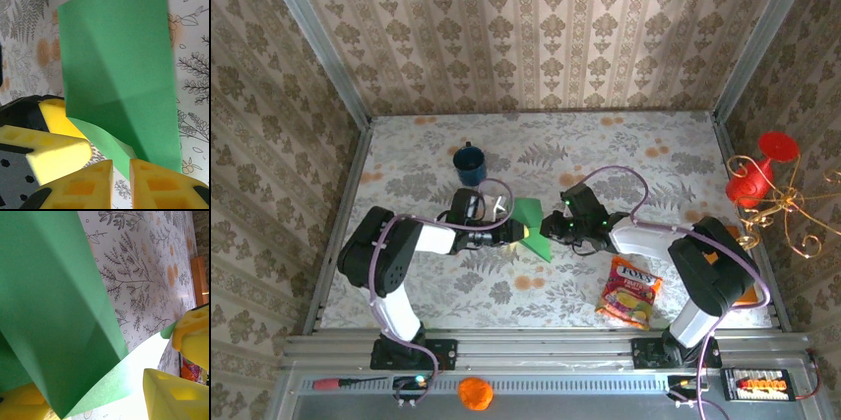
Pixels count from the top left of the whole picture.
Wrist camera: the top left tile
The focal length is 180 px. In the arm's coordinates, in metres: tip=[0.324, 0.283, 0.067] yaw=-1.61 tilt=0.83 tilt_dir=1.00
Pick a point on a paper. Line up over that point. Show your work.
Paper: at (109, 143)
Where the gripper would land: (167, 145)
Gap right in the picture ≈ -0.044 m
Gap up in the picture ≈ -0.004 m
Picture right, in the arm's axes = (cos(yaw), sin(yaw)) = (cos(-1.61), sin(-1.61)) = (-0.039, -0.999)
Picture up, in the arm's axes = (-sin(yaw), cos(yaw)) = (0.999, -0.039)
Move = gap right * picture right + gap up * picture up = -0.044 * (-0.039, -0.999) + (-0.004) * (0.999, -0.039) = (-0.002, 0.044) m
New position = tip + move = (0.324, 0.283) + (-0.002, 0.044) = (0.322, 0.327) m
Length of the move = sqrt((-0.002)^2 + 0.044^2) = 0.044 m
Lined up before the move (within 0.02 m)? 0.044 >= 0.02, so no
